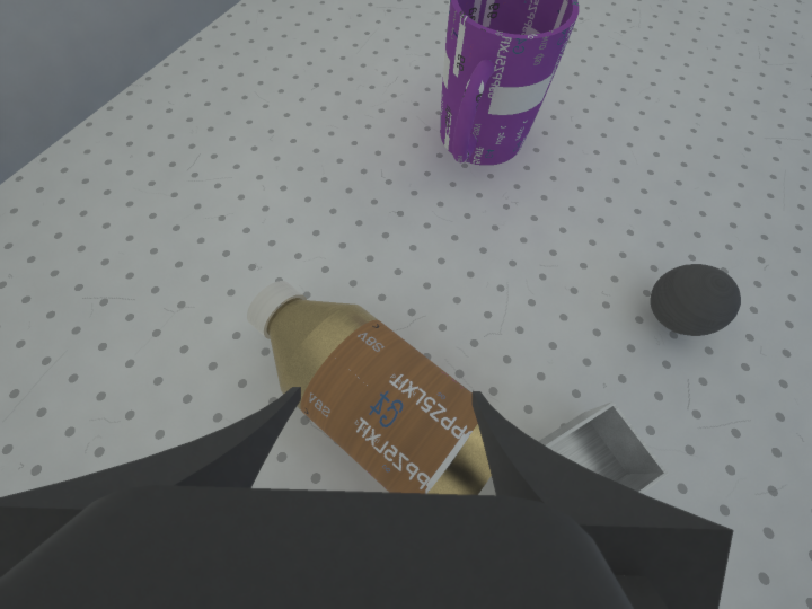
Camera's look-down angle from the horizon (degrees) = 65
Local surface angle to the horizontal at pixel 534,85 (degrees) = 88
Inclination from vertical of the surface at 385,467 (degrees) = 37
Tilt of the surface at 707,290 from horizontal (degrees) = 22
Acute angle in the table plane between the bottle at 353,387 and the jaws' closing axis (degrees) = 38
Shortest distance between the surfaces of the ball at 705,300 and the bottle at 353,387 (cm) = 12.0
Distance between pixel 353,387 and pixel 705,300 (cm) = 19.4
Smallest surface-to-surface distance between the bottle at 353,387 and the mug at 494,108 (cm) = 12.2
